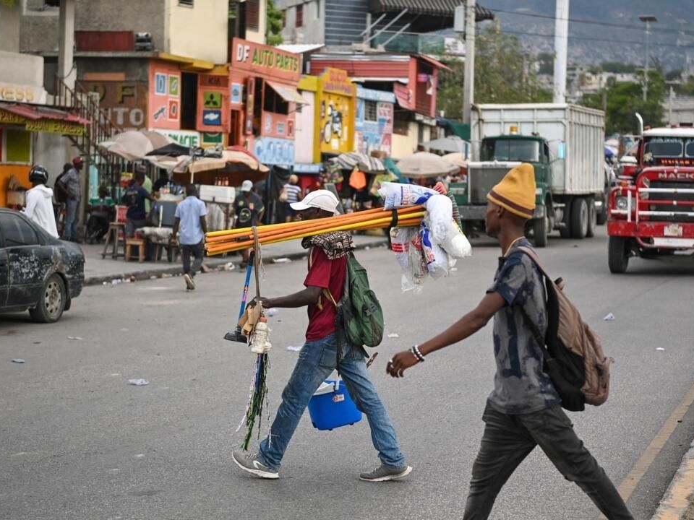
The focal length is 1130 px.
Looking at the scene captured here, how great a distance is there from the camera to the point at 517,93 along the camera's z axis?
207 ft

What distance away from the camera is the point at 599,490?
16.8ft

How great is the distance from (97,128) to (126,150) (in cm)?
397

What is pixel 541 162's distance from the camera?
3012 centimetres

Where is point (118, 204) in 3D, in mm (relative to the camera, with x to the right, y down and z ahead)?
(-5565, -1367, 27568)

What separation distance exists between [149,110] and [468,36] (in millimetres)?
15794

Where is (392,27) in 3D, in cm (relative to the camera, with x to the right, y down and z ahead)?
(286, -1446, 7017)

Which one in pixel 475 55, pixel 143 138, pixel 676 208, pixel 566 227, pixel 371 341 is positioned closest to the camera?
pixel 371 341

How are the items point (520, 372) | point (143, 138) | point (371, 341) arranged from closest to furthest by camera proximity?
point (520, 372) < point (371, 341) < point (143, 138)

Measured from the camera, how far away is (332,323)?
6864 mm

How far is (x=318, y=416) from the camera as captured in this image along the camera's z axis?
7083 mm

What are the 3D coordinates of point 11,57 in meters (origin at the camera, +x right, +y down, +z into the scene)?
(-7.37, -4.46, 24.86)

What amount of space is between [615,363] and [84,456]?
6.03 metres

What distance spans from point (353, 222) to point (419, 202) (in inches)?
17.5

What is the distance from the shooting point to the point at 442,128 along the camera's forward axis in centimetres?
5794

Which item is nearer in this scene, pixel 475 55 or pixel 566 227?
pixel 566 227

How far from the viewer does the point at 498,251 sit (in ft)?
94.8

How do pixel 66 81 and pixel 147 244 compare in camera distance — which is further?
pixel 66 81

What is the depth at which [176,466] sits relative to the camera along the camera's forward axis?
7.19 meters

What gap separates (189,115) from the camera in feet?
108

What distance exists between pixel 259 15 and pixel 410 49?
104 feet

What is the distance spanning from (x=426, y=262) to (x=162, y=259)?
17.9 m
